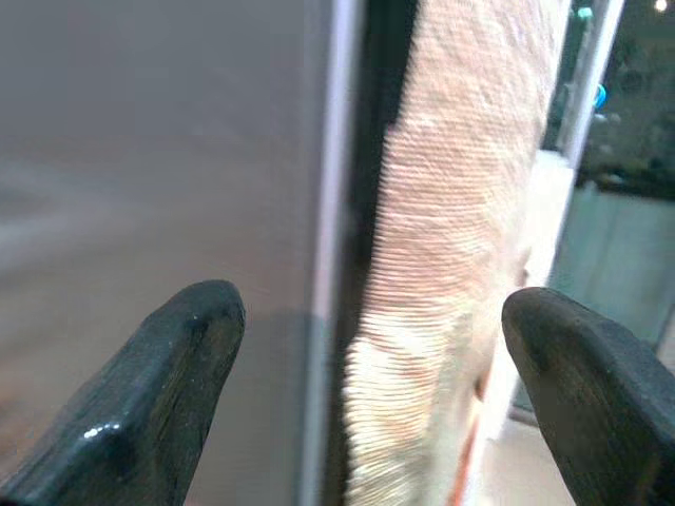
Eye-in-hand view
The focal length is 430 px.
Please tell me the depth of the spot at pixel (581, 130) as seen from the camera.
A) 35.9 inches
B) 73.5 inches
A
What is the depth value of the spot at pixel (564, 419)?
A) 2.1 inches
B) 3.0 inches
B
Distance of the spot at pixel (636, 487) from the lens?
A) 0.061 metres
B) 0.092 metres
A
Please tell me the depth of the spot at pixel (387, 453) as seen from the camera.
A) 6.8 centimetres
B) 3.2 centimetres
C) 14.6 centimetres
C
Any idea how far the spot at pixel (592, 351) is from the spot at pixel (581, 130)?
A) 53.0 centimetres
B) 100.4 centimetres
B
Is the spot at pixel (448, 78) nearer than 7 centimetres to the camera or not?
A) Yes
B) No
B
